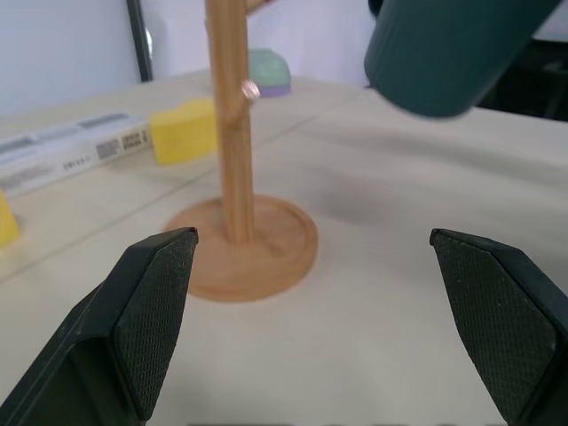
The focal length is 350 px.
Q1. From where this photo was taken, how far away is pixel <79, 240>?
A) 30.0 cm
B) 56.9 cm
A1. A

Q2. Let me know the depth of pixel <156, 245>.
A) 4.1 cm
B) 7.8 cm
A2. B

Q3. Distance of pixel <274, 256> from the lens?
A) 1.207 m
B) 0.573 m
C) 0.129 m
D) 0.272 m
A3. D

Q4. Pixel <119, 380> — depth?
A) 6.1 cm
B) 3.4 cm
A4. A

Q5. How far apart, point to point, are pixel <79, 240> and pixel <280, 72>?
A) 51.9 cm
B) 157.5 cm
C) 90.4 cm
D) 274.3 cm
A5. A

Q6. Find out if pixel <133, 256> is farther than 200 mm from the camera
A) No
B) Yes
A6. A

